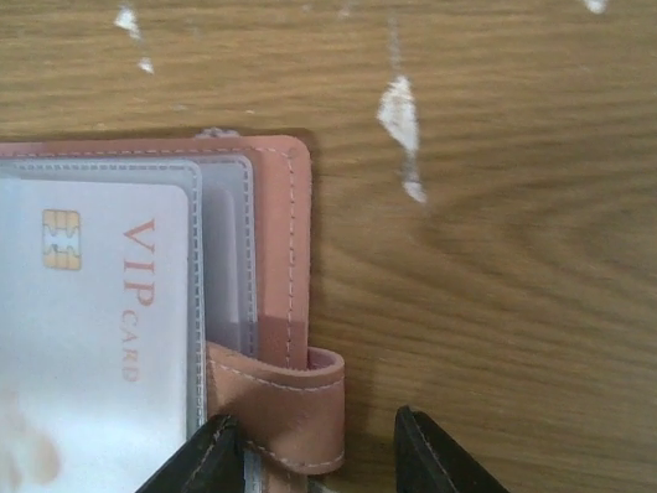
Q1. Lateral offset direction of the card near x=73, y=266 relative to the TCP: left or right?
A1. left

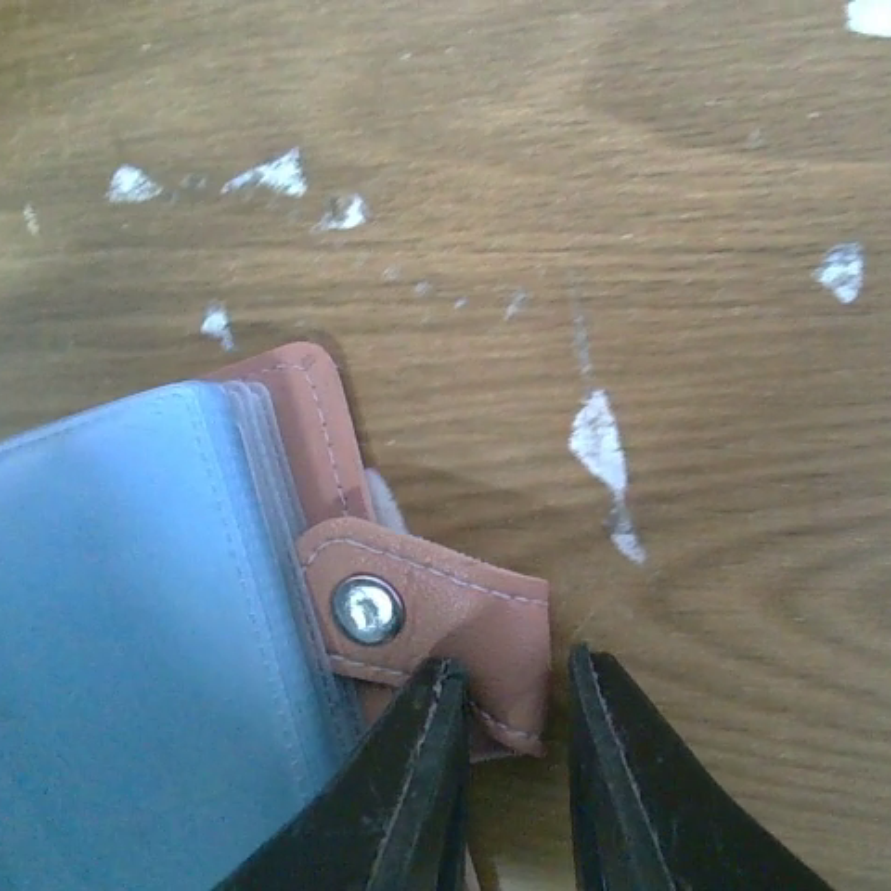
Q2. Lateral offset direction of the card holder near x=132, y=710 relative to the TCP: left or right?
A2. left

